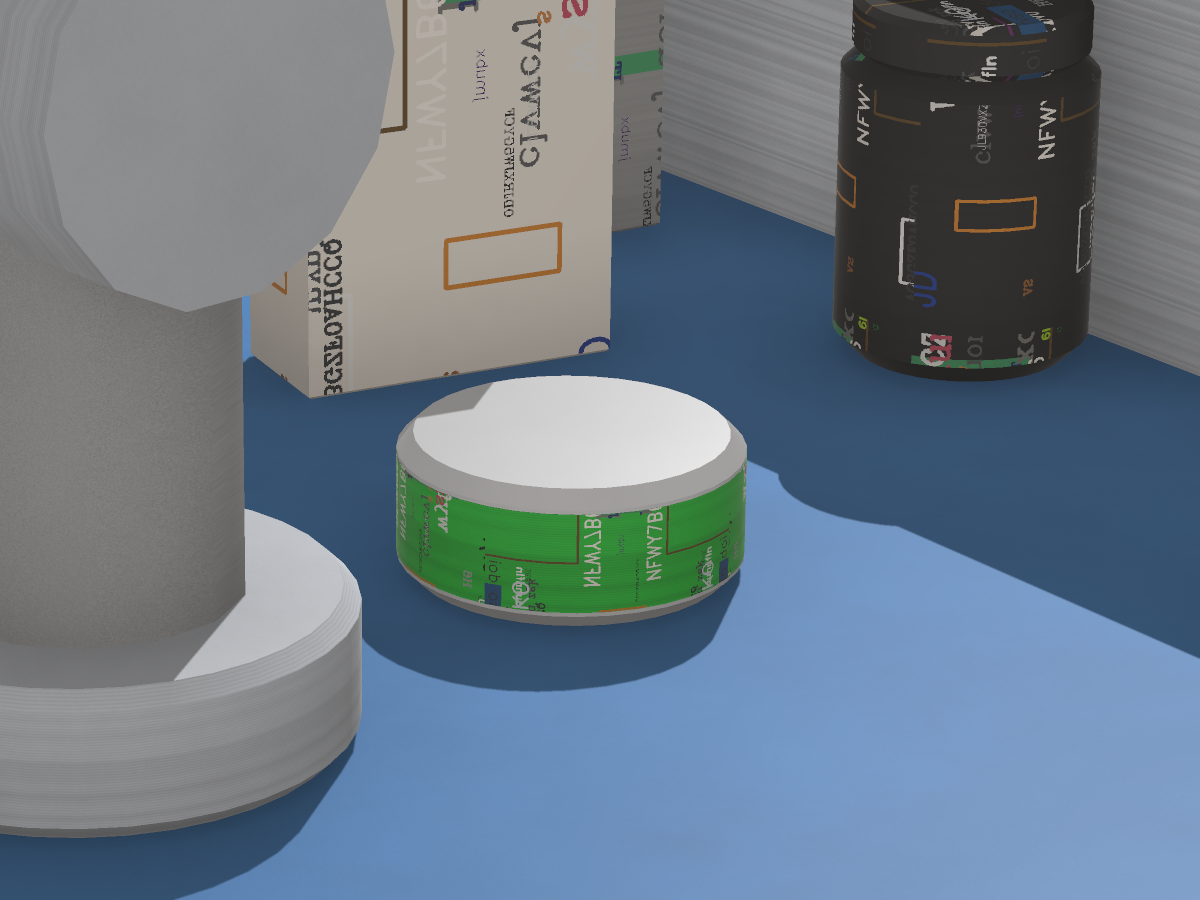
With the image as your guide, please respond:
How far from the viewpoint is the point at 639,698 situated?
1177mm

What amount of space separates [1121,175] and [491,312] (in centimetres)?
17.6

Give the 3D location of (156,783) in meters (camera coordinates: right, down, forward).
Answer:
(-0.095, 0.071, 1.098)

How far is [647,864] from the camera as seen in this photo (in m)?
1.095

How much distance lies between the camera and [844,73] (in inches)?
53.89

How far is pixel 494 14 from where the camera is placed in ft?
4.408

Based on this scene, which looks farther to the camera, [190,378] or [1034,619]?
[1034,619]

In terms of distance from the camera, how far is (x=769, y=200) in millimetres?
1509

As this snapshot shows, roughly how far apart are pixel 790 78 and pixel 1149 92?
148 millimetres

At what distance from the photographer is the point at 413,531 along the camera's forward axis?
48.33 inches

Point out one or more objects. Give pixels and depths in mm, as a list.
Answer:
- can [570, 500]: 1202 mm

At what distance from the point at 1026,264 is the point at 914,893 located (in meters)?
0.316

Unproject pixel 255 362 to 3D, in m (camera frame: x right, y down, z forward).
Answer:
(-0.093, -0.024, 1.383)

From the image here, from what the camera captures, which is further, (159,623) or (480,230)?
(480,230)

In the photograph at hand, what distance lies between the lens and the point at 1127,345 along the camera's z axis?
1.403 metres

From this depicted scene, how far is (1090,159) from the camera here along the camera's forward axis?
4.493 ft

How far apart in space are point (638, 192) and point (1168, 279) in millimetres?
179

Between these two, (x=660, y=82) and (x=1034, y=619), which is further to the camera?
(x=660, y=82)
